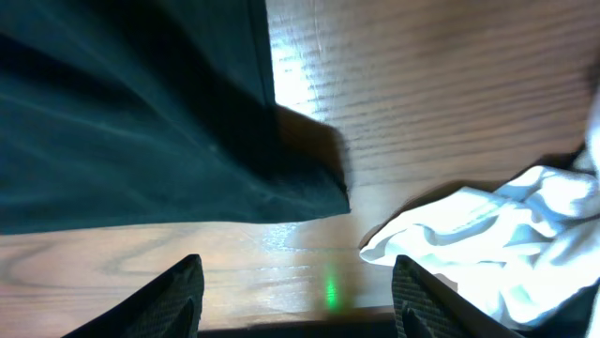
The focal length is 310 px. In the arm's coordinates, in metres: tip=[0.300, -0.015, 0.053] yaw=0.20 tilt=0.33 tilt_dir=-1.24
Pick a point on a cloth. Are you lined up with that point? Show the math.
Cloth: at (507, 239)
Where the gripper would land: (291, 140)
Offset right in the image ~ 0.122 m
Offset up in the image ~ -0.057 m
Image right, in the arm's axes = (cos(yaw), sin(yaw)) = (cos(0.20), sin(0.20)) = (0.980, 0.199)
Image up, in the arm's axes = (-sin(yaw), cos(yaw)) = (-0.199, 0.980)
Move = offset right * image right + offset up * image up = 0.122 * (0.980, 0.199) + (-0.057) * (-0.199, 0.980) = (0.131, -0.032) m
Goal = tip + move = (0.300, -0.015) + (0.131, -0.032) = (0.431, -0.047) m
Distance to move = sqrt(0.131**2 + (-0.032)**2) = 0.135 m
Lined up (within 0.02 m)? 0.135 >= 0.02, so no
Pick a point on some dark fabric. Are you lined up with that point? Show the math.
Dark fabric: at (141, 144)
Where the gripper would land: (291, 140)
Offset right in the image ~ -0.073 m
Offset up in the image ~ -0.001 m
Image right, in the arm's axes = (cos(yaw), sin(yaw)) = (cos(0.20), sin(0.20)) = (0.980, 0.199)
Image up, in the arm's axes = (-sin(yaw), cos(yaw)) = (-0.199, 0.980)
Move = offset right * image right + offset up * image up = -0.073 * (0.980, 0.199) + (-0.001) * (-0.199, 0.980) = (-0.071, -0.016) m
Goal = tip + move = (0.300, -0.015) + (-0.071, -0.016) = (0.229, -0.031) m
Distance to move = sqrt((-0.071)**2 + (-0.016)**2) = 0.073 m
Lined up (within 0.02 m)? 0.073 >= 0.02, so no
